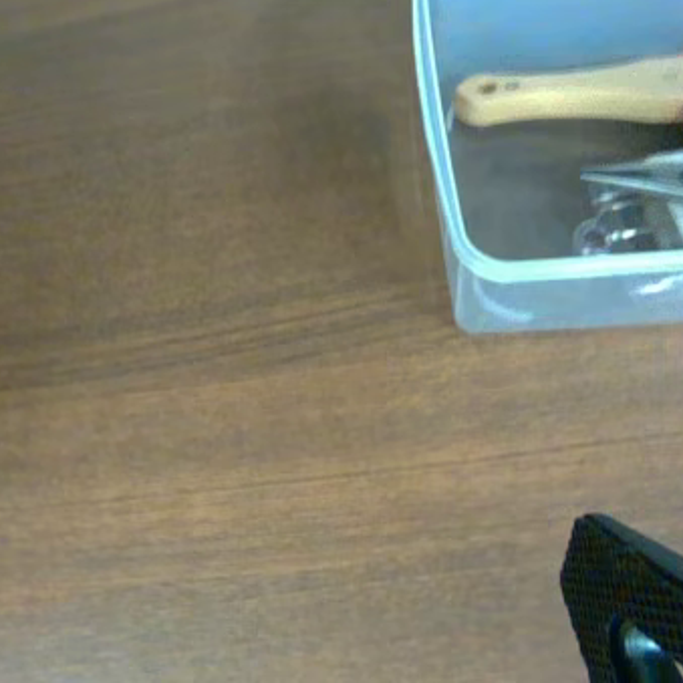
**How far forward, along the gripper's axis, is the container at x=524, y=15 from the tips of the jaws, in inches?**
12.6

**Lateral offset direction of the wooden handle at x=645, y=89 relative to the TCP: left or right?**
right

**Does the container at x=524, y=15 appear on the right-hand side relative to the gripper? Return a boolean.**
true

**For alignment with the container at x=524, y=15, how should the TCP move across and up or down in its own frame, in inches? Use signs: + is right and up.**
5.7, 2.6

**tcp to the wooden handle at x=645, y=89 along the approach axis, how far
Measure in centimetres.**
27.9

